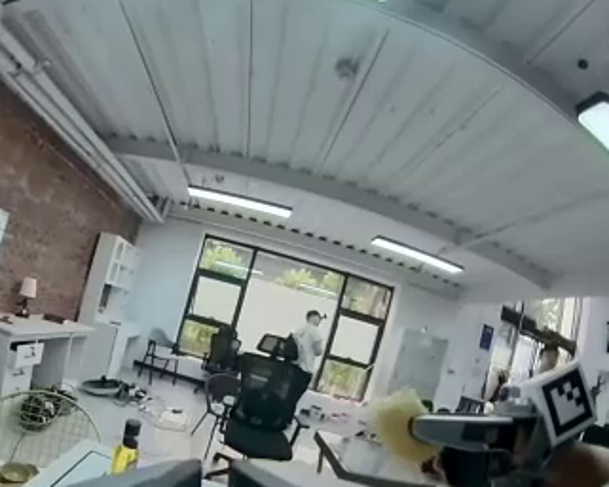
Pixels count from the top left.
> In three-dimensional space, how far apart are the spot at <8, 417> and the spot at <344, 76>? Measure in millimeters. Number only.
3461
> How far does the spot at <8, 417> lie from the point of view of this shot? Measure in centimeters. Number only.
110
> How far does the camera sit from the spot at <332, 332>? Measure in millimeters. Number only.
4796
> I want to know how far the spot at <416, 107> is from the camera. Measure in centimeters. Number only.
208
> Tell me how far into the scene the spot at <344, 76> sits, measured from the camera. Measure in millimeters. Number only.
1925
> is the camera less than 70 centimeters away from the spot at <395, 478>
no
